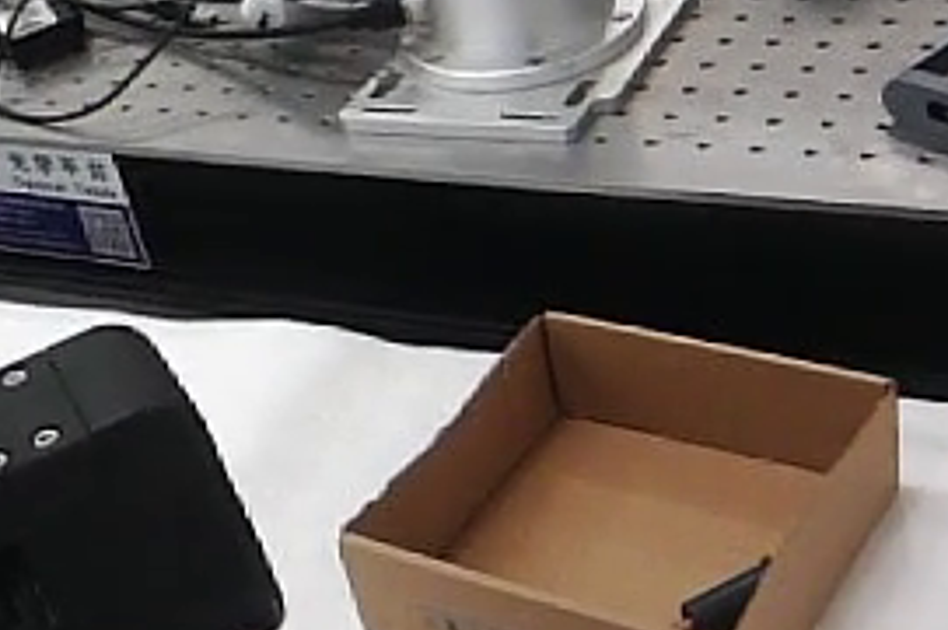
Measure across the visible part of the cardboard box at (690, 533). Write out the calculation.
Physical size ≈ 15.8 cm
Endpoints: (428, 448), (844, 584)
Size in pixels = √((844 - 428)² + (584 - 448)²) = 438 px
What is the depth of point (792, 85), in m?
0.774
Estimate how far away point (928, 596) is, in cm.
59.2
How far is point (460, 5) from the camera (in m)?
0.794
